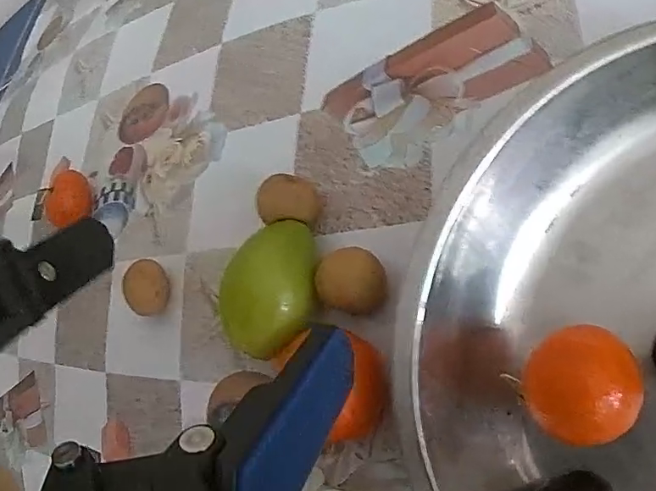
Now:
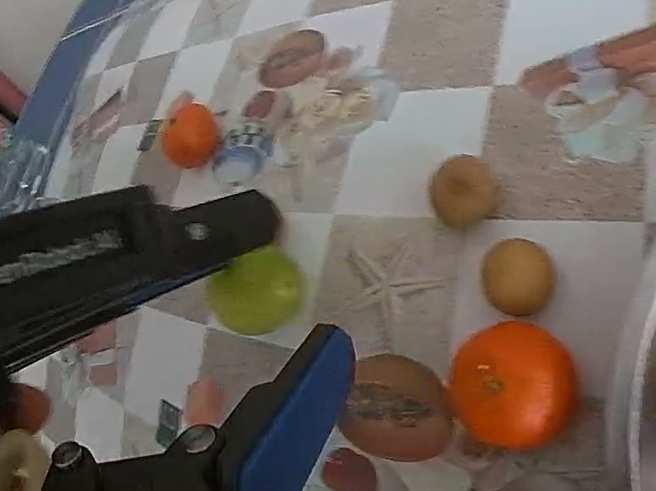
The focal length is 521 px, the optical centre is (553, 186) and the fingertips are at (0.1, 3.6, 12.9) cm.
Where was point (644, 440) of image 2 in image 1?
[432, 422]
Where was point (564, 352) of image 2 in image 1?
[371, 349]
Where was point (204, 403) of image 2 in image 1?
[115, 442]
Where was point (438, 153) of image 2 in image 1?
[258, 183]
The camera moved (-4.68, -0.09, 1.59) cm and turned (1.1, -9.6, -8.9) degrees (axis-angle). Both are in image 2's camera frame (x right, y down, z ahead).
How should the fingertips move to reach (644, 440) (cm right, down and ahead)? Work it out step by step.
Match in image 1: (432, 422)
Lens distortion: too large to triangulate
Depth by eye ~ 12.6 cm
Right of the camera ~ 2.4 cm
Down from the camera ~ 6.8 cm
Offset = (right, down, depth) - fingertips = (2.4, 6.8, 12.6) - (0.1, 3.6, 12.9) = (2.3, 3.2, -0.3) cm
Would the fingertips close on that exact spot? no
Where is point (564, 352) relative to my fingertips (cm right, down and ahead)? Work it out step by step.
Match in image 1: (371, 349)
Lens distortion: too large to triangulate
Depth by eye ~ 14.6 cm
Right of the camera = (x - centre x) * depth / focal length = (564 - 553) * 14.6 / 521 = 0.3 cm
Down from the camera = (y - centre y) * depth / focal length = (352 - 186) * 14.6 / 521 = 4.7 cm
Offset = (right, down, depth) - fingertips = (0.3, 4.7, 14.6) - (0.1, 3.6, 12.9) = (0.2, 1.1, 1.7) cm
Would the fingertips close on that exact spot? maybe
